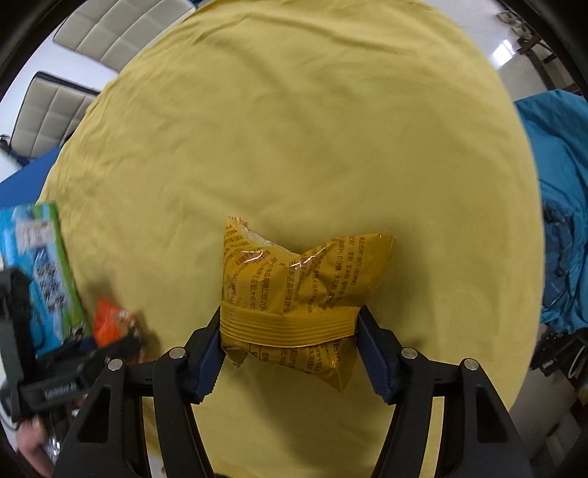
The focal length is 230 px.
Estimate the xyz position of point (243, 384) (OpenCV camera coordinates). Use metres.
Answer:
(-0.040, 0.114, 0.167)

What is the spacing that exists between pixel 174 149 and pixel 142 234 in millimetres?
75

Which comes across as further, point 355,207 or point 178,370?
point 355,207

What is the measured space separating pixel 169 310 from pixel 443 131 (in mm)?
235

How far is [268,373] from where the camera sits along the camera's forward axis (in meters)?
0.16

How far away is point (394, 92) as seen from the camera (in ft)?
0.31

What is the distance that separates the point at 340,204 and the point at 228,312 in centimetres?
7.9

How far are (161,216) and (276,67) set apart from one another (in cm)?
13.3

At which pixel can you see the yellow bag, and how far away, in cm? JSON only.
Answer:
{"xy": [294, 294], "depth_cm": 8.9}

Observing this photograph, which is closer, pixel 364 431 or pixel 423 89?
pixel 423 89

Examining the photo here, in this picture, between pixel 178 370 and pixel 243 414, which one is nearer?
pixel 178 370

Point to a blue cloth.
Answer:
[559, 206]

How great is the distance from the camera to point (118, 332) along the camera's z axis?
0.574 feet

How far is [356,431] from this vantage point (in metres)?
0.15

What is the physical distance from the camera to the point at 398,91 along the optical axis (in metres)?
0.09

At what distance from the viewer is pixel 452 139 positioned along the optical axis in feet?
0.30

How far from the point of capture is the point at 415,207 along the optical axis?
0.11 meters

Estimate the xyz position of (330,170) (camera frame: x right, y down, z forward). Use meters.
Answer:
(0.022, -0.045, 0.118)

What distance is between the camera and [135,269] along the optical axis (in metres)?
0.17
